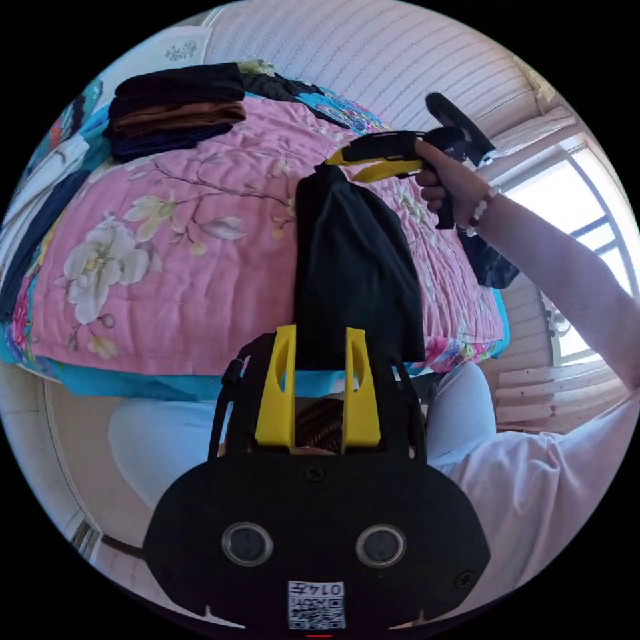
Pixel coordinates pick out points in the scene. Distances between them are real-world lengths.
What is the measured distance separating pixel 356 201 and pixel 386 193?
8.70 inches

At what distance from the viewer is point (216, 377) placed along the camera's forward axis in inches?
6.53

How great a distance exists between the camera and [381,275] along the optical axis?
26.2 centimetres

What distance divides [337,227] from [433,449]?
42.7cm

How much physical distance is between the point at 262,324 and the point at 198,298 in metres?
0.070

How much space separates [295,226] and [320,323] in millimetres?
132

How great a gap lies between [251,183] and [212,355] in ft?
0.761

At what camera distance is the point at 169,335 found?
0.141 m

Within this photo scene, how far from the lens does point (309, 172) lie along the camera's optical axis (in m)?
0.266

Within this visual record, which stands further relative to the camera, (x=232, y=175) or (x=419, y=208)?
(x=419, y=208)

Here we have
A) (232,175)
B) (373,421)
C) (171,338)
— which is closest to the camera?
(373,421)

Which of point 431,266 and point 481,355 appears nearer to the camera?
point 431,266

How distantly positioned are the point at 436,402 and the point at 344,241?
441 millimetres

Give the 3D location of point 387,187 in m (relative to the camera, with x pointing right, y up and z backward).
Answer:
(0.181, 0.391, -0.417)

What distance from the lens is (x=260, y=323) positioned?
186mm

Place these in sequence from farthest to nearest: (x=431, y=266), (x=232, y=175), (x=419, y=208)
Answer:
(x=419, y=208) > (x=431, y=266) > (x=232, y=175)

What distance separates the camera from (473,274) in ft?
1.964

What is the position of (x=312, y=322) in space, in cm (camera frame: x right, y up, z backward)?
(-1.1, 0.6, -19.9)

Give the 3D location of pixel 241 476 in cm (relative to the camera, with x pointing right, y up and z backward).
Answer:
(-2.5, -4.5, -4.3)

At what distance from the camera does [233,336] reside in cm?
17.2

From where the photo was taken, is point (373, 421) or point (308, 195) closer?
point (373, 421)

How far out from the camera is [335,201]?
9.20 inches

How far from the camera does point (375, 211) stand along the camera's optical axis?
29.3 centimetres
